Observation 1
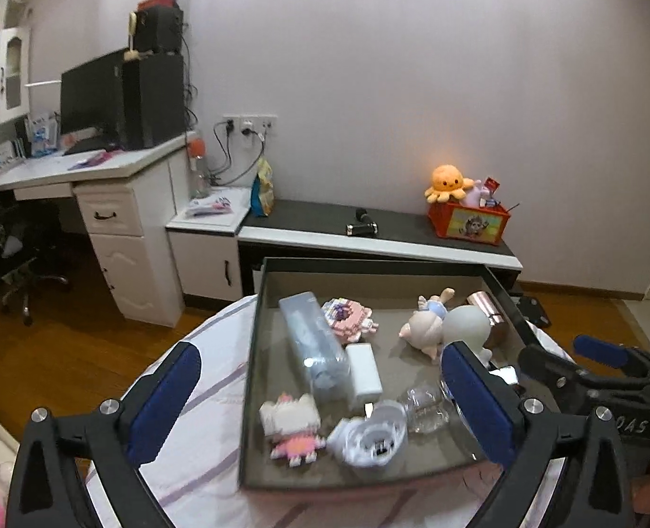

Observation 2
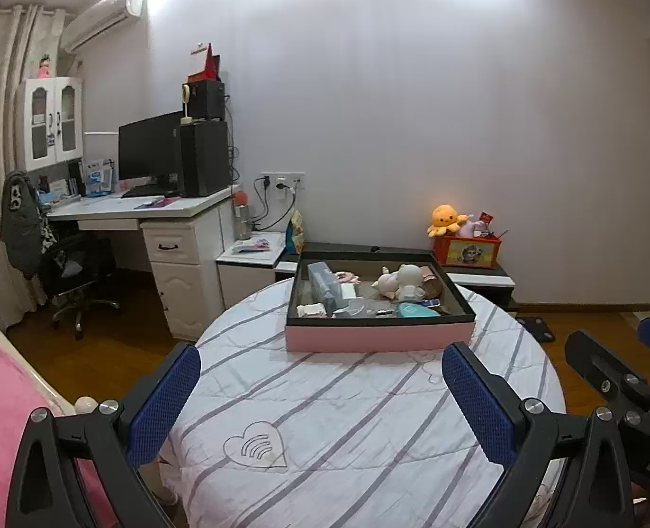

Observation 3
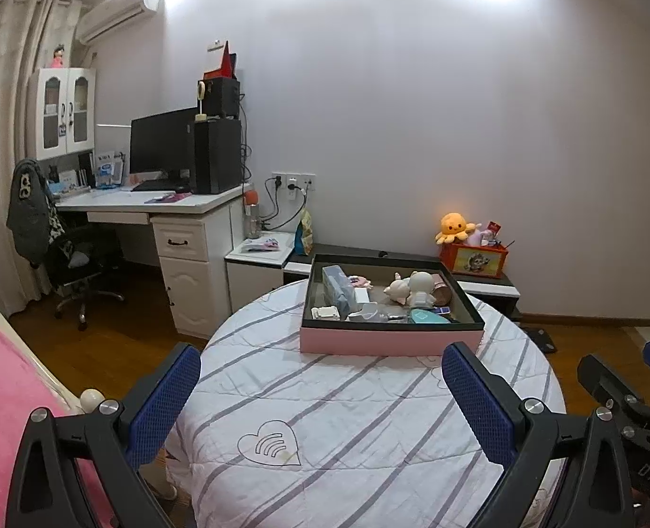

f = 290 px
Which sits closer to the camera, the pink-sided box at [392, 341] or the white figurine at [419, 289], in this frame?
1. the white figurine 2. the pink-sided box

2.

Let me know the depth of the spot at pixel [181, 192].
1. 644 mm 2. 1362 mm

2.

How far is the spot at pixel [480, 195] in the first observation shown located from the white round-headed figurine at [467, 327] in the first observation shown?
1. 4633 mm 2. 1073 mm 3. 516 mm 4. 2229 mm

2.

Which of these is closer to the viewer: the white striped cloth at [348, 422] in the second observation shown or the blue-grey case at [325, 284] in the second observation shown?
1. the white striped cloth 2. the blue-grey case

1.

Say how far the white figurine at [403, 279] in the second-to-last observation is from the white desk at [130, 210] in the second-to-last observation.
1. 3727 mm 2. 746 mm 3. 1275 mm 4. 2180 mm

3.

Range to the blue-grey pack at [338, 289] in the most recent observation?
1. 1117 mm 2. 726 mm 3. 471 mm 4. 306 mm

3.

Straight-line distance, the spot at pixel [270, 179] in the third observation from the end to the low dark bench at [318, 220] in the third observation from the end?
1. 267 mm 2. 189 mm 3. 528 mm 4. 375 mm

1.

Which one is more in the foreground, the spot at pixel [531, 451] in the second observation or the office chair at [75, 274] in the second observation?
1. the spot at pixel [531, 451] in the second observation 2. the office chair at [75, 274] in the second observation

1.

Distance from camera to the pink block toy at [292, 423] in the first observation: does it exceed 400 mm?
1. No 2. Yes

1.

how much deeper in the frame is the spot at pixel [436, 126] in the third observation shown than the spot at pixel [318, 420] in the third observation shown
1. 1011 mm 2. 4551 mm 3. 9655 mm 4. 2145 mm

1.

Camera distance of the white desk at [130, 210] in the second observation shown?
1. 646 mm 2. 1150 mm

2.

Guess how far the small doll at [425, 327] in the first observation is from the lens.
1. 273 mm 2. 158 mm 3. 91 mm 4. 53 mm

1.

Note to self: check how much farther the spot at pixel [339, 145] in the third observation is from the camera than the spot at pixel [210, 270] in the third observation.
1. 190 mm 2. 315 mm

1.

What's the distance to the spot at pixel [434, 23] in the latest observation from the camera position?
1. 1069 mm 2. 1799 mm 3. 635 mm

1.

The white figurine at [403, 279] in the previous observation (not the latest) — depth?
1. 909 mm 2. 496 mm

2.

